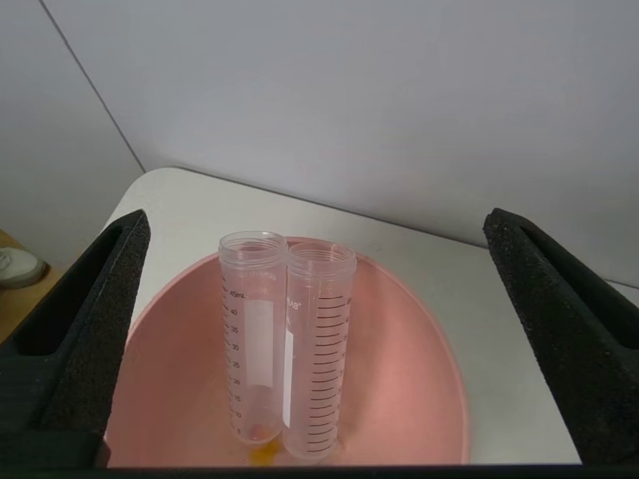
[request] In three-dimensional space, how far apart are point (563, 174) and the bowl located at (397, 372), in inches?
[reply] I get 5.0 in.
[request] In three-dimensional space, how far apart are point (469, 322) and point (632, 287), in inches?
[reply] I get 4.1 in.
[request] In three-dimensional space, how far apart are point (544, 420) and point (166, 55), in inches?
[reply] I get 11.3 in.
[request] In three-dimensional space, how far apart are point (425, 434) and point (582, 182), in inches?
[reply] I get 5.6 in.
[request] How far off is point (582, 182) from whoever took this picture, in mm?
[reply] Estimated at 217 mm.
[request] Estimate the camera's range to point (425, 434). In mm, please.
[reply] Roughly 190 mm from the viewpoint.
